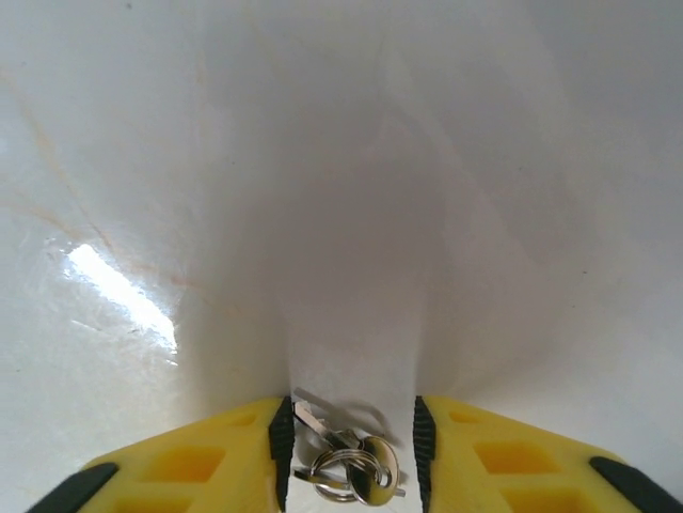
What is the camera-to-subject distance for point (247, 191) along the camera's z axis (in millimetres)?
73

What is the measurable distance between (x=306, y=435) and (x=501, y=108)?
0.255 feet

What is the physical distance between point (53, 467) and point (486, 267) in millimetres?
102

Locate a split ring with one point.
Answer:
[363,470]

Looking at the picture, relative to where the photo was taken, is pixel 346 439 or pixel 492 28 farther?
pixel 346 439

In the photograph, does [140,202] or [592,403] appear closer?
[140,202]

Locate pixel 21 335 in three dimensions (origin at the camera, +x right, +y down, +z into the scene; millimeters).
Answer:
(-61, 15, 79)

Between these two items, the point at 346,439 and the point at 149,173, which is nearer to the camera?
the point at 149,173

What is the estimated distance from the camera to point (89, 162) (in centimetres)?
6.9

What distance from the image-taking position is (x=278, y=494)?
0.08 m

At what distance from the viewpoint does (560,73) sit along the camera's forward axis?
0.07m

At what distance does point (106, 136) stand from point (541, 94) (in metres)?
0.07

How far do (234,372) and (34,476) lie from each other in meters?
0.05

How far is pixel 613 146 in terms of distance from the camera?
0.08 metres

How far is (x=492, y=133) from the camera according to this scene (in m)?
0.07

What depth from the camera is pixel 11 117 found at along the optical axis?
2.56 inches

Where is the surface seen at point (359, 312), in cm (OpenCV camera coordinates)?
(0.3, 1.1, 8.4)

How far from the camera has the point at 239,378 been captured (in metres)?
0.09
